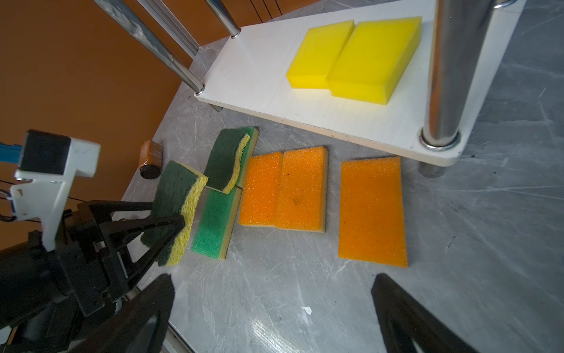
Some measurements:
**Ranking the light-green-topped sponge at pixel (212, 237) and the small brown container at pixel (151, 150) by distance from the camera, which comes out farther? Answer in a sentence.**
Out of the light-green-topped sponge at pixel (212, 237) and the small brown container at pixel (151, 150), the one further from the camera is the small brown container.

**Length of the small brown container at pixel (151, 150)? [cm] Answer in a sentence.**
Measured end to end, the small brown container at pixel (151, 150) is approximately 11.1 centimeters.

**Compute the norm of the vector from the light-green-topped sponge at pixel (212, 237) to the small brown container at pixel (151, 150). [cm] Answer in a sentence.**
The actual distance between the light-green-topped sponge at pixel (212, 237) and the small brown container at pixel (151, 150) is close to 36.1 centimeters.

